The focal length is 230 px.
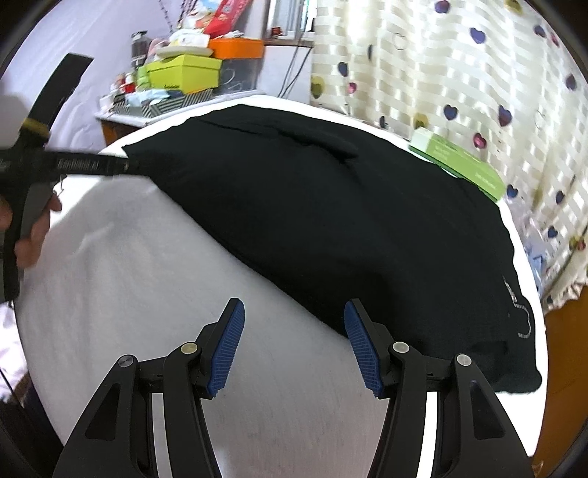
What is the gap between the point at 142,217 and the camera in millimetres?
180

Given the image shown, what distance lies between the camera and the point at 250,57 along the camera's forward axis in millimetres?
576

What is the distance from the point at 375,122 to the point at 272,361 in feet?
2.034

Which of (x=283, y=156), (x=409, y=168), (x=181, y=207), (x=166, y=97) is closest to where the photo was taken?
(x=181, y=207)

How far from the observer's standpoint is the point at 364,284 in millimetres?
144

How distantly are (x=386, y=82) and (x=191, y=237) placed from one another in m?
0.601

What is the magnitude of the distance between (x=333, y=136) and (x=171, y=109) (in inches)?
18.68

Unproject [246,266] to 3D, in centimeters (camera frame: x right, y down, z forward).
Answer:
(-3.3, 1.5, 16.0)

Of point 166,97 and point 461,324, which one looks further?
point 166,97

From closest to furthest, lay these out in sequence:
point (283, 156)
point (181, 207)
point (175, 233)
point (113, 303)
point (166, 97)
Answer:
point (113, 303) → point (175, 233) → point (181, 207) → point (283, 156) → point (166, 97)

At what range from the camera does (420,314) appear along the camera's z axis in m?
0.128

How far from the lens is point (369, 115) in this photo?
0.523m

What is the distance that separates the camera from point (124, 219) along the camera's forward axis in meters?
0.175

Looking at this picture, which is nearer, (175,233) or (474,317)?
(474,317)

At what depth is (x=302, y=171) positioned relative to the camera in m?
0.237

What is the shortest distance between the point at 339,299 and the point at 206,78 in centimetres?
72.2

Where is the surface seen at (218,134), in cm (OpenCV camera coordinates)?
(-11.4, -17.1, 30.5)

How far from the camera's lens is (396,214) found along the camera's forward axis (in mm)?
194

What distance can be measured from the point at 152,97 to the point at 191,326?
634 millimetres

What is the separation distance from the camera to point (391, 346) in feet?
0.247

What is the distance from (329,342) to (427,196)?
0.223 metres

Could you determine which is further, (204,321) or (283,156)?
(283,156)

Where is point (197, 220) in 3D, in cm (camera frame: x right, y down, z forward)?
(-8.2, -2.2, 18.3)
